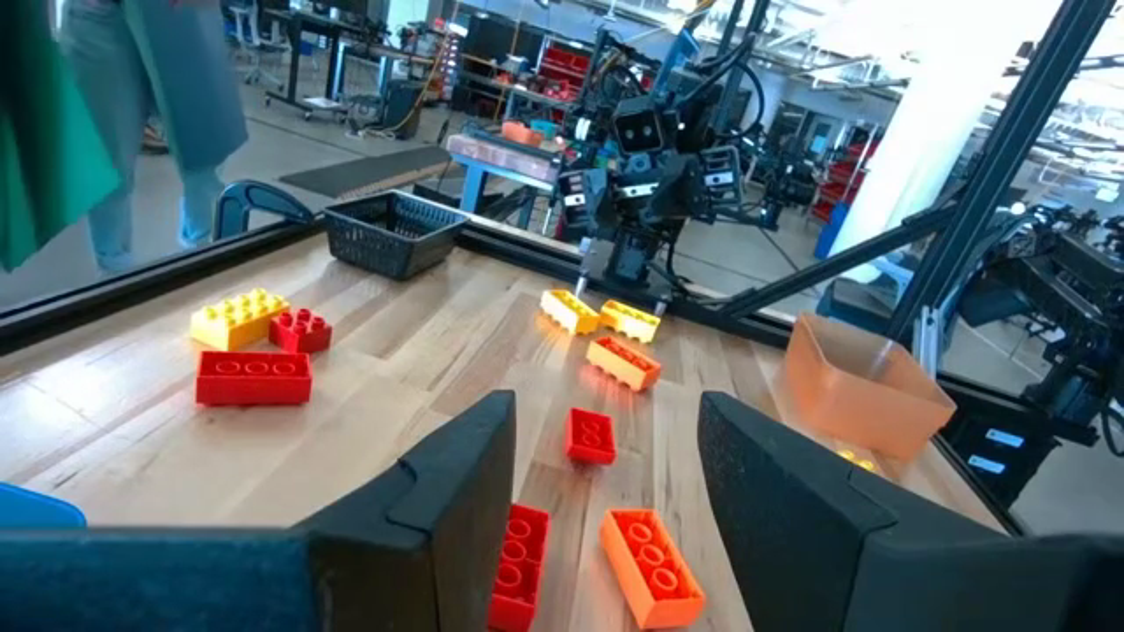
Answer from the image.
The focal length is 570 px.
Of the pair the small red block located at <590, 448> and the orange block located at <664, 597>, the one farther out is the small red block.
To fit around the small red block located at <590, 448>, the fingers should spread 3.5 cm.
